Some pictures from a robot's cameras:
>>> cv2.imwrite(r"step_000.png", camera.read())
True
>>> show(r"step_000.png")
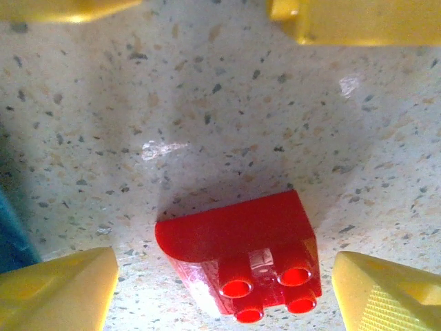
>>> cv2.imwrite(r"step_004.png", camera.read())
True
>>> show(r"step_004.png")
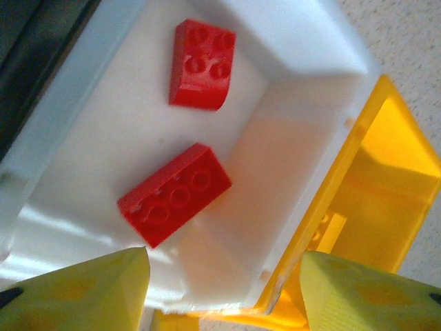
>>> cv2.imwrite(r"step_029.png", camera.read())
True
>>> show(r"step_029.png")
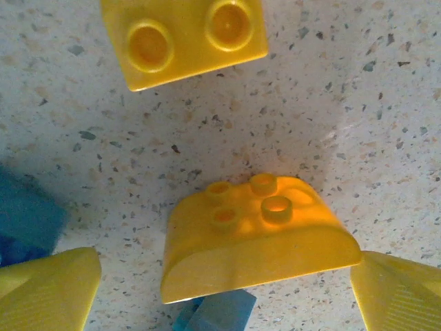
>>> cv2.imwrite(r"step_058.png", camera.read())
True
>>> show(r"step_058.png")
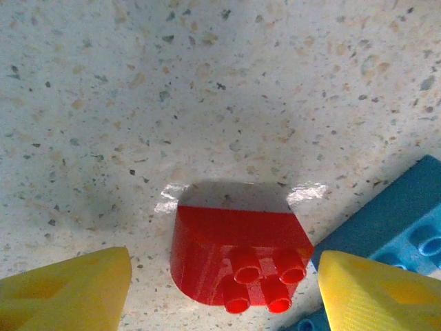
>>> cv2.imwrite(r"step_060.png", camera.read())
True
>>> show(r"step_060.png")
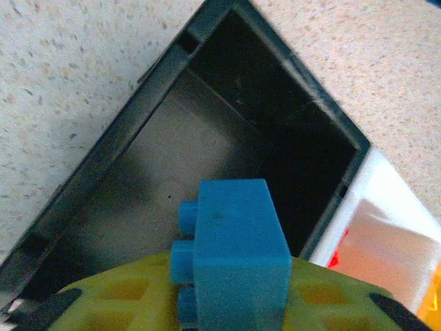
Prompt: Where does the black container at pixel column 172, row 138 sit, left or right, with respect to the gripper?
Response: left

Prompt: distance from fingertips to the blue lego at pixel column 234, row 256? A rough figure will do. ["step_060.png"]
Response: about 4 cm

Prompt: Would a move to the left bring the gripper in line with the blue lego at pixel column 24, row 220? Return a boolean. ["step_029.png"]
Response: true

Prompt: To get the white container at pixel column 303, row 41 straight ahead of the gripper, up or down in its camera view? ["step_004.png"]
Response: up

